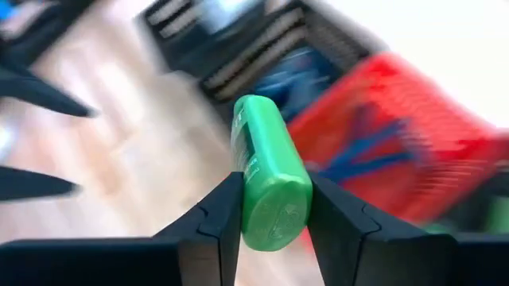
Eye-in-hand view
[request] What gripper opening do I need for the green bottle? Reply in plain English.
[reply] Just about 0.021m.
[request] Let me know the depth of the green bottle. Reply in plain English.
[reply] Looks like 0.084m.
